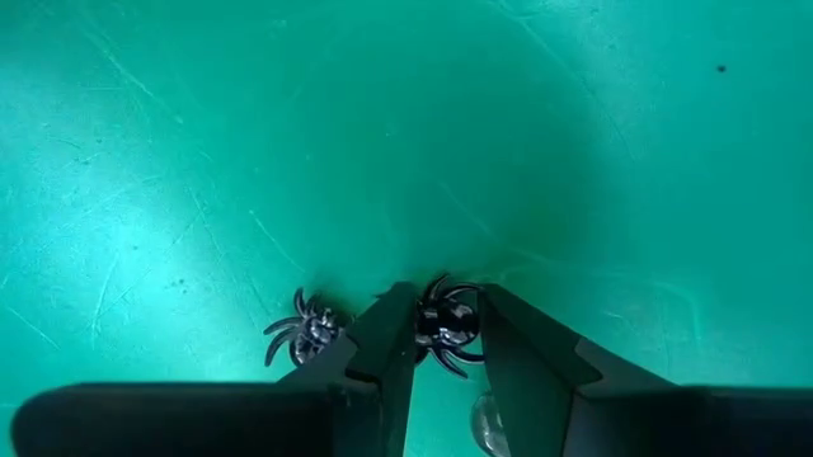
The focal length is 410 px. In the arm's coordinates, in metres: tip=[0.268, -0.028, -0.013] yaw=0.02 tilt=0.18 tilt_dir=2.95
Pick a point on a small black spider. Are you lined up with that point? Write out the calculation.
Small black spider: at (449, 317)
Spot straight below the gripper: (452, 299)
Gap right in the image ≈ 0.000 m
Gap up in the image ≈ 0.001 m
Image right, in the arm's axes = (cos(yaw), sin(yaw)) = (cos(0.02), sin(0.02)) = (1.000, 0.020)
Image up, in the arm's axes = (-sin(yaw), cos(yaw)) = (-0.020, 1.000)
Move = gap right × image right + gap up × image up = 0.000 × (1.000, 0.020) + 0.001 × (-0.020, 1.000) = (0.000, 0.001) m
Goal = tip + move = (0.268, -0.028) + (0.000, 0.001) = (0.268, -0.027) m
Length of the move = √(0.000² + 0.001²) = 0.001 m
Lined up (within 0.02 m)? 0.001 < 0.02, so yes
